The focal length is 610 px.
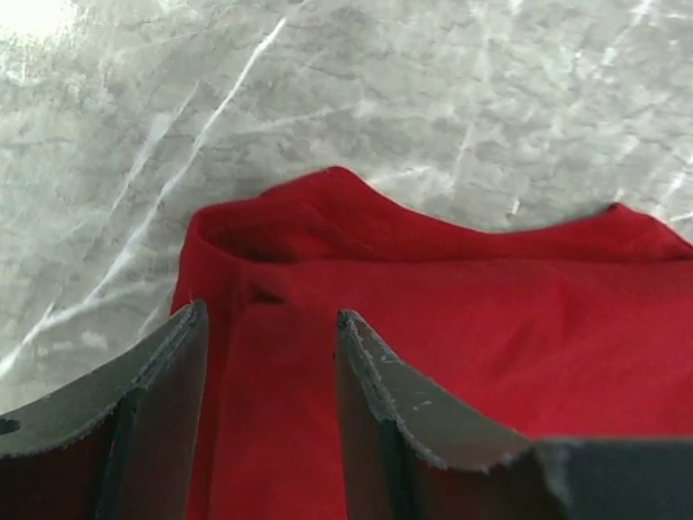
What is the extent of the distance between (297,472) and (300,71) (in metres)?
0.141

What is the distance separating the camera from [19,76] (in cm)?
16.4

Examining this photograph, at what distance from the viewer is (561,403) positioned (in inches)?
10.44

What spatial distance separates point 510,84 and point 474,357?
0.106 m

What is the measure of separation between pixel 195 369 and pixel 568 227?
19.2 cm

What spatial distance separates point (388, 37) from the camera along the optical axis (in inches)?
8.33

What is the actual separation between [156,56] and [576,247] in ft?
0.610

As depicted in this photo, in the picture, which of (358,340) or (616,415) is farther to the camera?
(616,415)

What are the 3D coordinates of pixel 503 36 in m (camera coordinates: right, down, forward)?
(0.059, -0.085, 0.232)

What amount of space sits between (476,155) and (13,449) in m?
0.209

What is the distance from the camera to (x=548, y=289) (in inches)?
9.40

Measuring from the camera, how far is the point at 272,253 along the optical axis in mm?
204

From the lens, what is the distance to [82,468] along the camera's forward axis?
0.205ft

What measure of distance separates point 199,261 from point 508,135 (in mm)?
134

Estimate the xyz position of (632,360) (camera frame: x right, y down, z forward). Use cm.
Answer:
(12.2, 4.3, 26.9)

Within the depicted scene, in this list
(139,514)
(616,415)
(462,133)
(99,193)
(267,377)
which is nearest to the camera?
(139,514)

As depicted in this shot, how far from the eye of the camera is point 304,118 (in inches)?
8.09

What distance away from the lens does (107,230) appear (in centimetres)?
18.6

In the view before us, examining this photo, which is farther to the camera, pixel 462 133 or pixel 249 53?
pixel 462 133

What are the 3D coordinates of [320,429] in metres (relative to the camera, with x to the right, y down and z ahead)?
(-0.010, 0.061, 0.217)

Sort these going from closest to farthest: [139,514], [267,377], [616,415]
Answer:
1. [139,514]
2. [267,377]
3. [616,415]

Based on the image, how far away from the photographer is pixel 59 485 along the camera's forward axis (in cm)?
5.6
